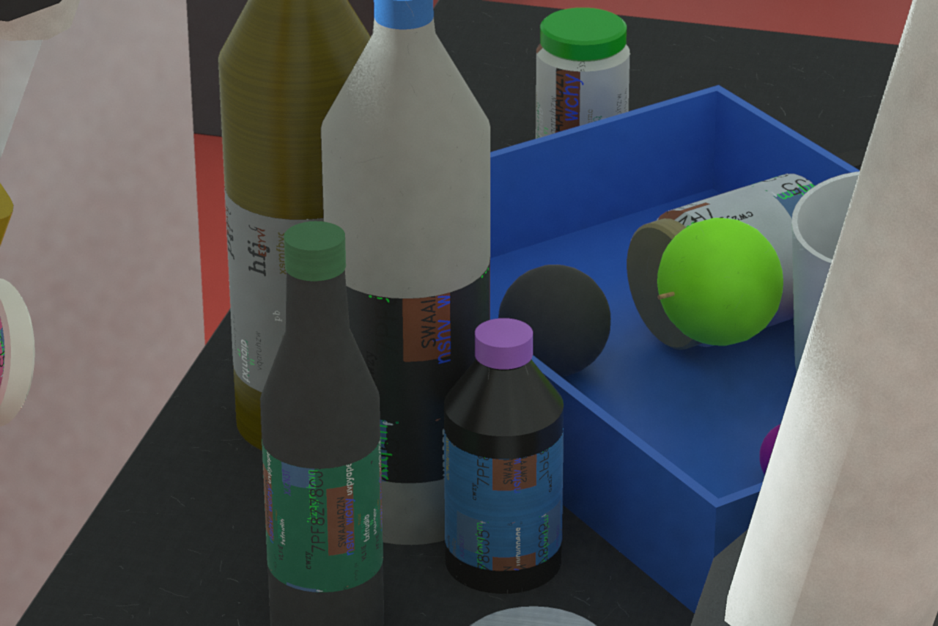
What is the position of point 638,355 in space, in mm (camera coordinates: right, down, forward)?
(102, 26, 1826)

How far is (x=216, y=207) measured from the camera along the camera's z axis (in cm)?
392.4

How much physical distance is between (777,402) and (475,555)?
0.843 ft

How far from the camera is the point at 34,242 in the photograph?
2.122m

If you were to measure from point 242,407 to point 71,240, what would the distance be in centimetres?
49.0

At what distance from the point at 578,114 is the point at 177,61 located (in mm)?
468

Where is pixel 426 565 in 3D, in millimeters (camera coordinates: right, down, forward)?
(-23, 137, 1640)

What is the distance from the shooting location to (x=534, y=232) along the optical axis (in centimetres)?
194.3

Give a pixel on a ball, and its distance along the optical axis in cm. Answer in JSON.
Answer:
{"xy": [560, 316], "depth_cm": 176.3}

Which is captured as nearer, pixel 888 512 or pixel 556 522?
pixel 888 512

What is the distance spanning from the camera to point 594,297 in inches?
69.92

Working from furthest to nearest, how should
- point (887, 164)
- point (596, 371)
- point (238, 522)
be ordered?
point (596, 371) > point (238, 522) > point (887, 164)

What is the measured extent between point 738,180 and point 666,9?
2.503 m

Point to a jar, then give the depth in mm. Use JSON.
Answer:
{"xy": [580, 69], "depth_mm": 1999}

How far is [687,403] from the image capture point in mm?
1778

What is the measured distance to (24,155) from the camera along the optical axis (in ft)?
6.838

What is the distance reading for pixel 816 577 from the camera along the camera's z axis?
121.0 cm

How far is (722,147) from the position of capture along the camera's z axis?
6.531 feet
